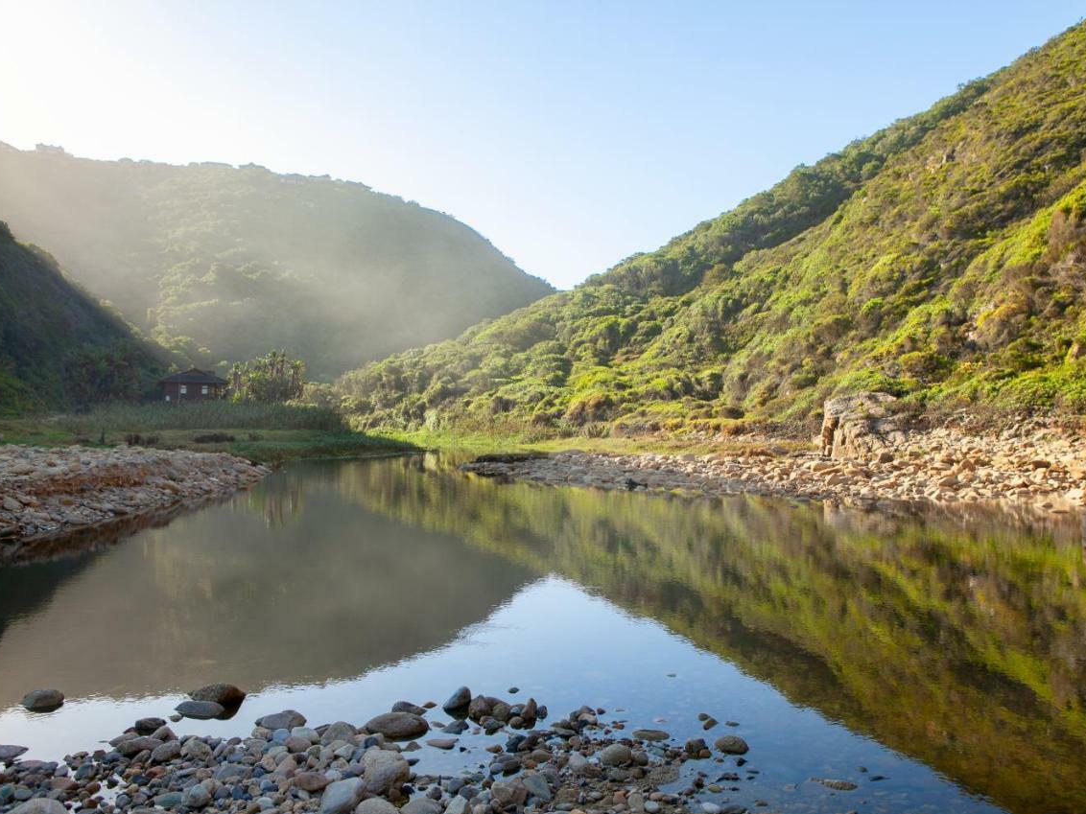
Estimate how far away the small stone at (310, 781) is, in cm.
674.2
